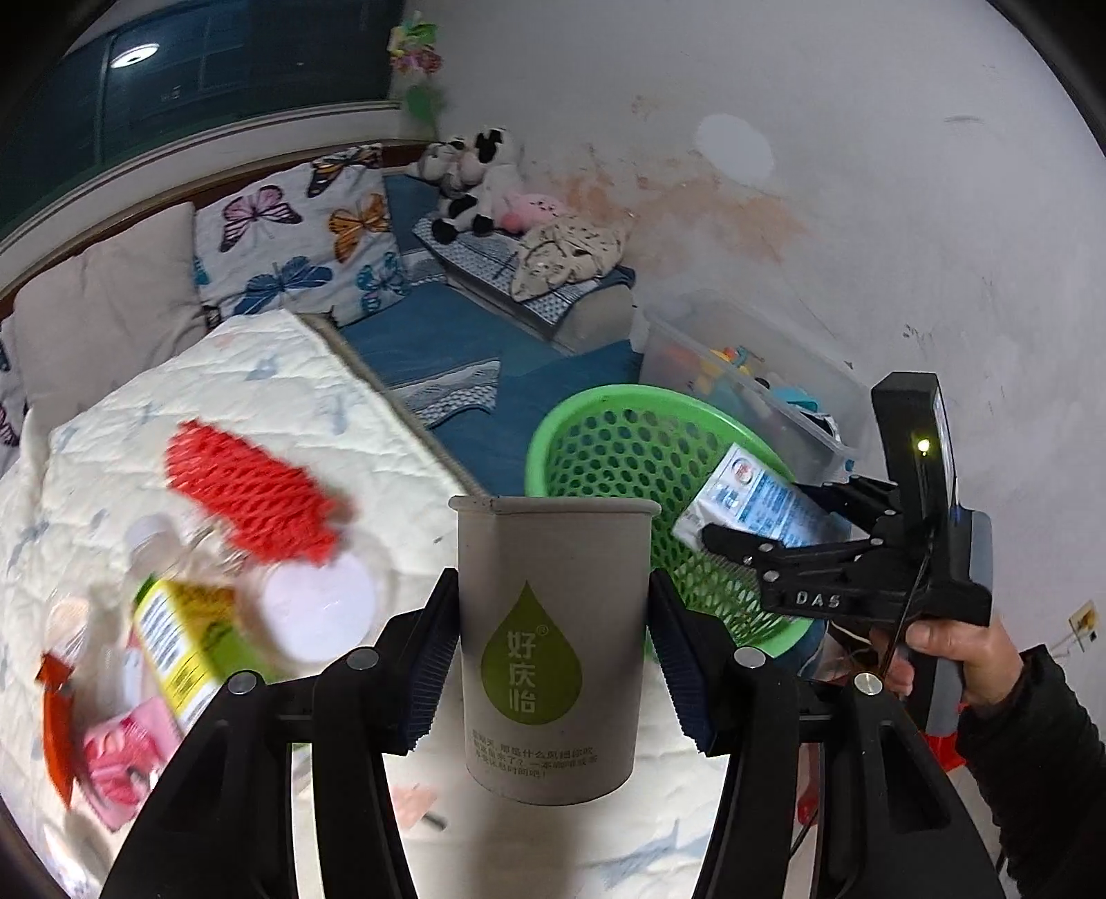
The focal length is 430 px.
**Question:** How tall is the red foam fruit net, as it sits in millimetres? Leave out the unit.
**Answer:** 85

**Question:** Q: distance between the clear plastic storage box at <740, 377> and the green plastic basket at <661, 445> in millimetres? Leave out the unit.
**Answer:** 253

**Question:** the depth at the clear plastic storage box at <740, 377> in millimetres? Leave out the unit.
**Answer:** 582

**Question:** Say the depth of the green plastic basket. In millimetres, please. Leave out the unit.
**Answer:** 432

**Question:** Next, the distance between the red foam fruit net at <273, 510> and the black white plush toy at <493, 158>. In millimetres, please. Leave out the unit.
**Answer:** 1168

